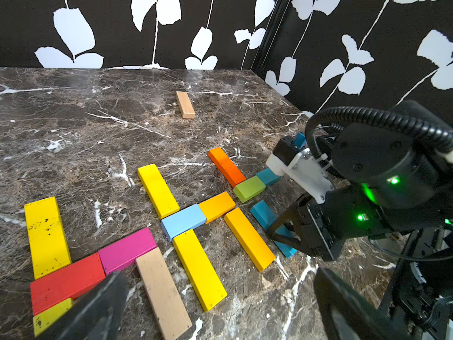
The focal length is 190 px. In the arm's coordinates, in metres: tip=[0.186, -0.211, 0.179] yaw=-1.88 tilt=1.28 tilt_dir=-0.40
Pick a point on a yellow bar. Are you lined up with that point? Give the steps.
Yellow bar: at (51, 257)
Where the gripper would land if lowered straight down: (174, 330)
Offset right in the image ≈ -0.141 m
Offset up in the image ≈ 0.053 m
Image right, in the arm's axes = (cos(yaw), sin(yaw)) = (cos(-1.88), sin(-1.88)) = (-0.304, -0.953)
Image up, in the arm's axes = (-sin(yaw), cos(yaw)) = (0.953, -0.304)
Move = offset right · image right + offset up · image up = -0.141 · (-0.304, -0.953) + 0.053 · (0.953, -0.304) = (0.093, 0.118) m
Target = tip + move = (0.186, -0.211) + (0.093, 0.118) = (0.279, -0.093) m
Distance to move = √(0.093² + 0.118²) = 0.150 m
Lined up (within 0.02 m)? 0.150 ≥ 0.02, so no
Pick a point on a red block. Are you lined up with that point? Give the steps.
Red block: at (76, 278)
Where the gripper would land if lowered straight down: (174, 330)
Offset right in the image ≈ -0.108 m
Offset up in the image ≈ 0.036 m
Image right, in the arm's axes = (cos(yaw), sin(yaw)) = (cos(-1.88), sin(-1.88)) = (-0.304, -0.953)
Image up, in the arm's axes = (-sin(yaw), cos(yaw)) = (0.953, -0.304)
Move = offset right · image right + offset up · image up = -0.108 · (-0.304, -0.953) + 0.036 · (0.953, -0.304) = (0.067, 0.092) m
Target = tip + move = (0.186, -0.211) + (0.067, 0.092) = (0.253, -0.119) m
Distance to move = √(0.067² + 0.092²) = 0.114 m
Lined up (within 0.02 m)? 0.114 ≥ 0.02, so no
